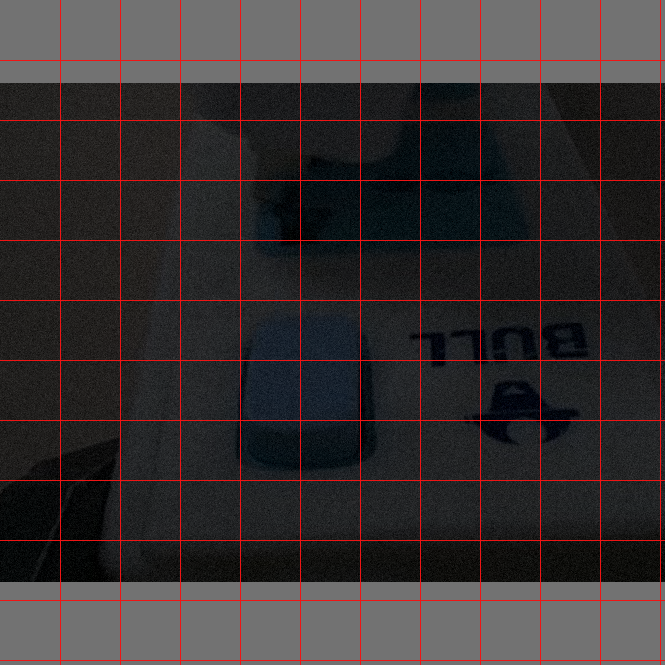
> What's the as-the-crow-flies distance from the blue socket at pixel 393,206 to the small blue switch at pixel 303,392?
~38 mm.
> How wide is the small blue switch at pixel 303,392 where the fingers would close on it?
~10 mm.
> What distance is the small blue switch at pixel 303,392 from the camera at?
~78 mm.
